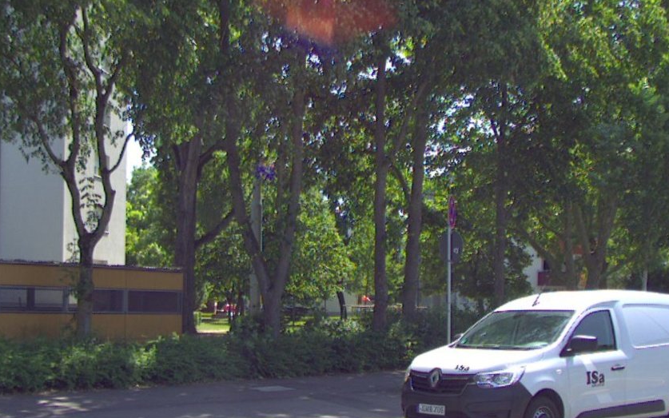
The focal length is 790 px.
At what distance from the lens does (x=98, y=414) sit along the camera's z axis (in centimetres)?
995

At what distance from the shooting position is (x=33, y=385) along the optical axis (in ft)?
38.1

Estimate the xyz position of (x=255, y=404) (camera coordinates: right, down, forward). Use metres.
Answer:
(-1.17, 2.79, 11.59)

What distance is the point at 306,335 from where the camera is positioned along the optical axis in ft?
59.6

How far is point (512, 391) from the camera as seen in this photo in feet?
28.3

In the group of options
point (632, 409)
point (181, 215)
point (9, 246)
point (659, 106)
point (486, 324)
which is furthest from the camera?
point (9, 246)

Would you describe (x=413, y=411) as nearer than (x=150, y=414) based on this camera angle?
Yes

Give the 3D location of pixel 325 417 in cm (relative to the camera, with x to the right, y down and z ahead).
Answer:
(-12, 272, 1065)

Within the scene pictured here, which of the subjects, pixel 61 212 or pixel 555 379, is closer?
pixel 555 379

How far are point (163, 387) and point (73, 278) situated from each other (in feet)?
12.3

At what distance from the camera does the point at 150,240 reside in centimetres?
6676

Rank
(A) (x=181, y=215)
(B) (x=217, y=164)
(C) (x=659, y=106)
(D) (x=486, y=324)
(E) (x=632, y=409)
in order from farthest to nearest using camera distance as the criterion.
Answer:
(A) (x=181, y=215) → (B) (x=217, y=164) → (C) (x=659, y=106) → (D) (x=486, y=324) → (E) (x=632, y=409)

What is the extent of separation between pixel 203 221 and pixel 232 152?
14.6m

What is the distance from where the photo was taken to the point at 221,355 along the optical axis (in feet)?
47.6

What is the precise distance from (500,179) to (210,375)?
36.8 feet

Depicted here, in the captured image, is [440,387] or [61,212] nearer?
[440,387]

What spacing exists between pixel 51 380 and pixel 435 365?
638 cm

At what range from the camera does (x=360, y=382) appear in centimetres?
1496

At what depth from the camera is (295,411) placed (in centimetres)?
1107

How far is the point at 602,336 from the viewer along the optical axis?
33.6 feet

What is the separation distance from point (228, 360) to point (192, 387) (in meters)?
1.76

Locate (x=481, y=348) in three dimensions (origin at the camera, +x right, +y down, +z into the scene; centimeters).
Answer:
(171, 159, 958)

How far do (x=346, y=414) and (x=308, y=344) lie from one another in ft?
18.8
